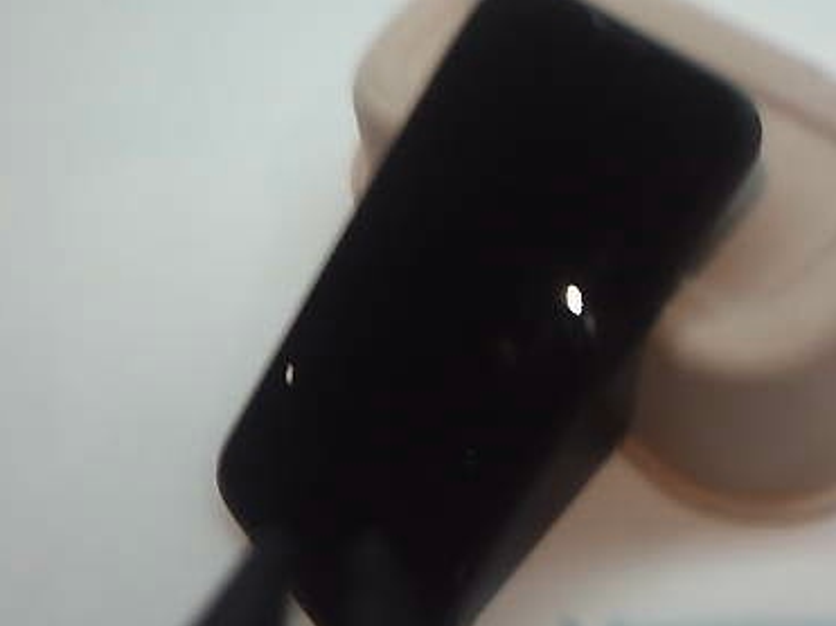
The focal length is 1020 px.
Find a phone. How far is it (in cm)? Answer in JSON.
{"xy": [445, 390], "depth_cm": 23.8}
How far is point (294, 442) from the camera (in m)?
0.263
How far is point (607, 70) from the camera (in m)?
0.223
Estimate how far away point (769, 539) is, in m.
0.237
